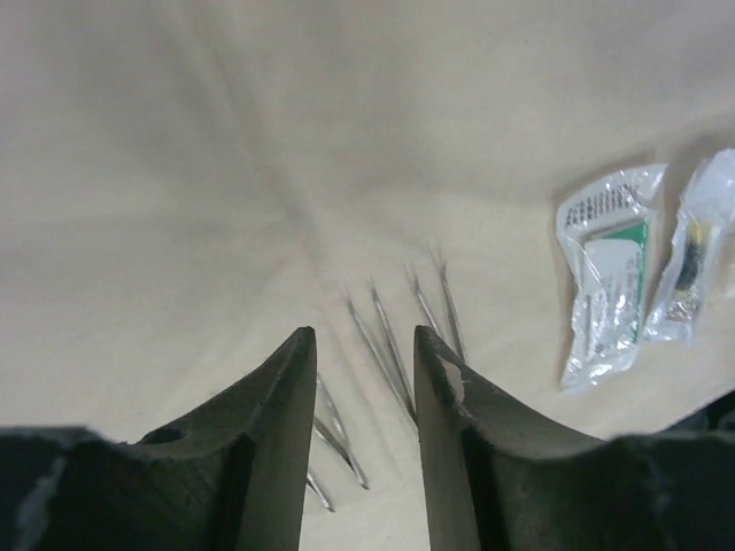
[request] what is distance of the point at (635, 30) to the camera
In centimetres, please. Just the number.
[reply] 19.2
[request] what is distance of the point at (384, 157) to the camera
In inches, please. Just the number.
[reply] 7.2
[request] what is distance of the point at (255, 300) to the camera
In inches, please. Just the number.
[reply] 7.6
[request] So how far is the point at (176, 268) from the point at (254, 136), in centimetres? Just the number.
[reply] 5.5
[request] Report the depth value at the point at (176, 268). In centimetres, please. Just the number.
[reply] 17.7
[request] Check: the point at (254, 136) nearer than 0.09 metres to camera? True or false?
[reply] False
